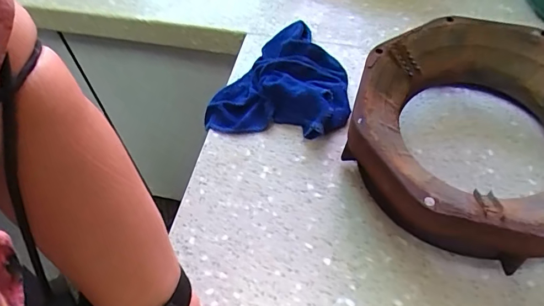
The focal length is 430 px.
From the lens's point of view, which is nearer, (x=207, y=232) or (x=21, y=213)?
(x=21, y=213)

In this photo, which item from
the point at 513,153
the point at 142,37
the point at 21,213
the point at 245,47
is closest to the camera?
the point at 21,213

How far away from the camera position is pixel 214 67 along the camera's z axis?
2.084ft

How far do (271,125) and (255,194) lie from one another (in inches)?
3.34

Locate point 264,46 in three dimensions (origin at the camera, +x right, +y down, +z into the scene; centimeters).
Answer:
(-0.9, -12.8, 51.3)

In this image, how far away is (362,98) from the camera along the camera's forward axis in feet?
1.248

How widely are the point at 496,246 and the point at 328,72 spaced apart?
0.813 ft

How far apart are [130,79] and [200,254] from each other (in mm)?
497

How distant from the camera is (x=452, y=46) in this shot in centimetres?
43.2

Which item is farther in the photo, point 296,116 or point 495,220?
point 296,116

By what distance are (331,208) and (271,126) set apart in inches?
4.57

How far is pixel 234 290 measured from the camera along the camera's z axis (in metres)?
0.386

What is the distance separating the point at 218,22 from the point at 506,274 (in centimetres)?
44.4

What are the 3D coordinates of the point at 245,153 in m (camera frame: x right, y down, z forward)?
(-0.029, 0.001, 0.460)

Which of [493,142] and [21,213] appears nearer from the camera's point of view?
[21,213]

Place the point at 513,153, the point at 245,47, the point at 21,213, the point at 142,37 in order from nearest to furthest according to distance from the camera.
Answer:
1. the point at 21,213
2. the point at 513,153
3. the point at 245,47
4. the point at 142,37

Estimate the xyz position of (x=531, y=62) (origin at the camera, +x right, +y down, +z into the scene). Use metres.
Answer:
(0.258, -0.090, 0.422)

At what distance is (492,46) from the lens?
434 mm

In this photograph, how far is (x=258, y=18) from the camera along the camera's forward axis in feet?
1.846

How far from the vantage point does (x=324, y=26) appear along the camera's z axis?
539 millimetres

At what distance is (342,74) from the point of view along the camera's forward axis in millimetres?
493

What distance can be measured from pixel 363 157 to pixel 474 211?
0.096 meters

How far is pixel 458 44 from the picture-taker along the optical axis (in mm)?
428
